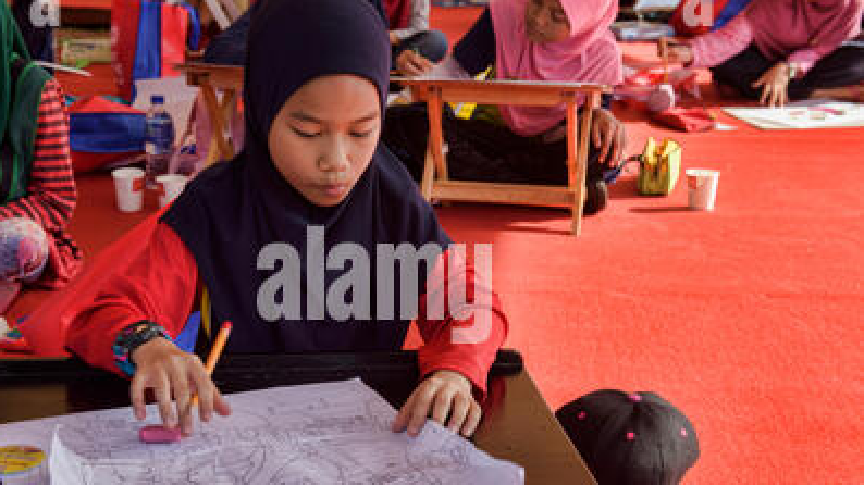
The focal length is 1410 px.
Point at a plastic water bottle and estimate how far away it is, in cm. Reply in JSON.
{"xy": [157, 140], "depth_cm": 322.2}
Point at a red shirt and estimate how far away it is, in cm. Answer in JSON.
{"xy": [175, 303], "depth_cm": 149.5}
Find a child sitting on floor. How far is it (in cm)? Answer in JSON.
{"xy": [288, 216], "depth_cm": 149.5}
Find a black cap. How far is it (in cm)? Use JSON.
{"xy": [632, 446], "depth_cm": 165.8}
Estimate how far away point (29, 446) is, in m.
1.177
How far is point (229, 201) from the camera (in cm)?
152.0
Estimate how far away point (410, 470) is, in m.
1.178
